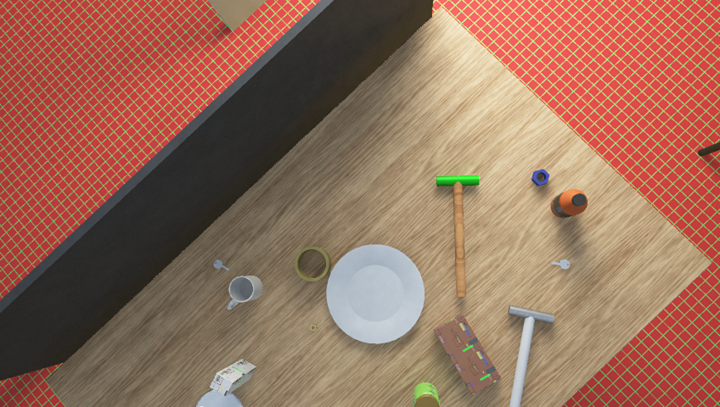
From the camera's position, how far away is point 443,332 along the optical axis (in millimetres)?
1361

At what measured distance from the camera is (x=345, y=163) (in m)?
1.47

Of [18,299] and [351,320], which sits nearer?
[18,299]

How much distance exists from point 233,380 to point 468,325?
58.7cm

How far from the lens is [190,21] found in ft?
7.59

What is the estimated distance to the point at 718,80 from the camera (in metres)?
2.08

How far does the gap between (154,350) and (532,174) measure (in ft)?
3.69

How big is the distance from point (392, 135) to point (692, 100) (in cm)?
136.5

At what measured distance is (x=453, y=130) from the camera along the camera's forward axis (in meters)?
1.45

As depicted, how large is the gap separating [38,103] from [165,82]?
1.894 feet

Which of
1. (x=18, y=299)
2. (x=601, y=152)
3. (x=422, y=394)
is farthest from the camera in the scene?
(x=601, y=152)

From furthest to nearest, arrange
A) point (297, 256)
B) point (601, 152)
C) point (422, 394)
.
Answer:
point (601, 152) > point (297, 256) > point (422, 394)

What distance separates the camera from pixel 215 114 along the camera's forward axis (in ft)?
3.65

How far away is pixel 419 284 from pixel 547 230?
0.36m

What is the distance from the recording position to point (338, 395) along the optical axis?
4.605ft

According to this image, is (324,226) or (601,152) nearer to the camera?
(324,226)

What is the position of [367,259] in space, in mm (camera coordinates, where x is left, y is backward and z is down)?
(-19, -1427, 148)

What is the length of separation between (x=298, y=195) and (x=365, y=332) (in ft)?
1.35

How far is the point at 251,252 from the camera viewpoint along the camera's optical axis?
57.78 inches

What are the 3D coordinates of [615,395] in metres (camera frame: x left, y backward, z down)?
(-0.945, -1.989, 0.712)

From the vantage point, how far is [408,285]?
1.41 metres

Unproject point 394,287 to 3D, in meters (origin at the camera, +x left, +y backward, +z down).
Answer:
(-0.091, -1.418, 0.221)

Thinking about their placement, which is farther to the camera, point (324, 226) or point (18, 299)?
point (324, 226)
